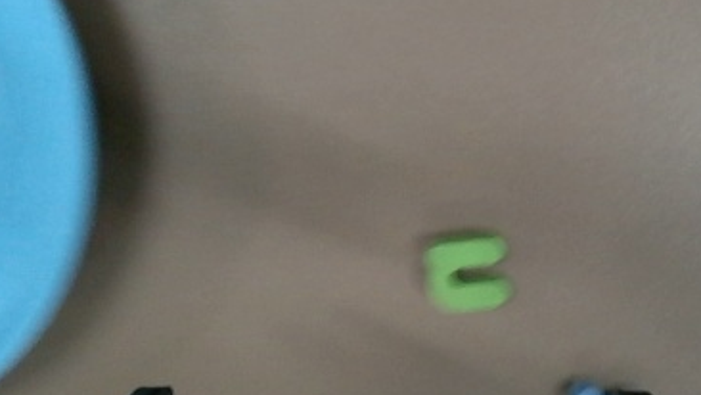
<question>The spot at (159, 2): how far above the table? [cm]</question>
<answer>0 cm.</answer>
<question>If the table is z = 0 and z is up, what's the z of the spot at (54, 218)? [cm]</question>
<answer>2 cm.</answer>
